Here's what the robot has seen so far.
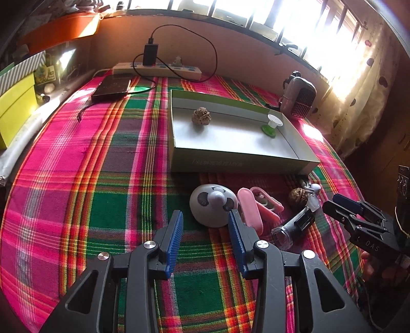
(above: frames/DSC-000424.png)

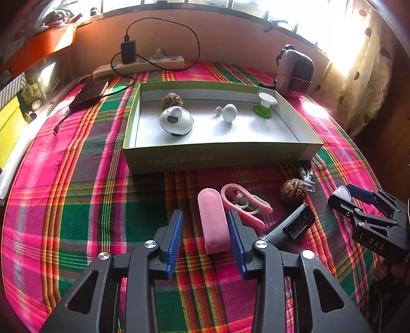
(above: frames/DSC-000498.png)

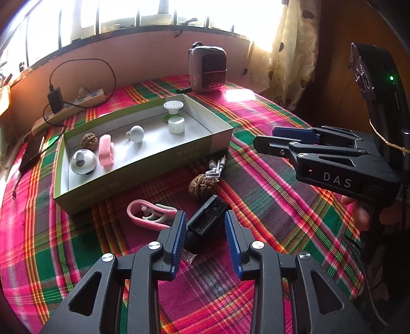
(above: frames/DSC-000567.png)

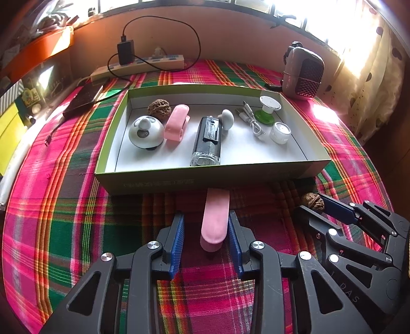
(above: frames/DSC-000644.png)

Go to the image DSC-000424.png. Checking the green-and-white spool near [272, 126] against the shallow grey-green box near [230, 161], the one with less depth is the shallow grey-green box.
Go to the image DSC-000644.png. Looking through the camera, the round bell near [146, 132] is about fifteen centimetres away.
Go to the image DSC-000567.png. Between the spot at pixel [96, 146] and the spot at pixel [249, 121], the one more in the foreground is the spot at pixel [96, 146].
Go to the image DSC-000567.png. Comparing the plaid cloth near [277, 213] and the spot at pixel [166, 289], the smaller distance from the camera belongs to the spot at pixel [166, 289].
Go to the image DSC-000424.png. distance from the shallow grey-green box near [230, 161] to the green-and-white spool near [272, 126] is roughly seventeen centimetres
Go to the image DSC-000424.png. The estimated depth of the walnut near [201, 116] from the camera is twenty-two centimetres.
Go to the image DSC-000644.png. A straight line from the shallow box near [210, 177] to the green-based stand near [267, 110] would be fifteen centimetres long.
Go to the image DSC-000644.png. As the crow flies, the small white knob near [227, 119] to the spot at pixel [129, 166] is twelve centimetres.
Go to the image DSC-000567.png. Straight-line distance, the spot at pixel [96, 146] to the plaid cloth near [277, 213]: twenty-seven centimetres.
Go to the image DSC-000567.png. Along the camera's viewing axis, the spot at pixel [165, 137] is twenty-four centimetres out.
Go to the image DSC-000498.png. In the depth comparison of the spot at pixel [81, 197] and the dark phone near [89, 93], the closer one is the spot at pixel [81, 197].
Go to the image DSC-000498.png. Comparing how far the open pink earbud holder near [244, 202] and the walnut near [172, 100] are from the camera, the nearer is the open pink earbud holder.
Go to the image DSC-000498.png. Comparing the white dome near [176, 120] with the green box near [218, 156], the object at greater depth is the white dome.
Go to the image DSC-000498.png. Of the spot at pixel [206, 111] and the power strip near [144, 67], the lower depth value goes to the spot at pixel [206, 111].
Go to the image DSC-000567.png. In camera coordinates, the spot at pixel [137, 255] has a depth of seven centimetres.
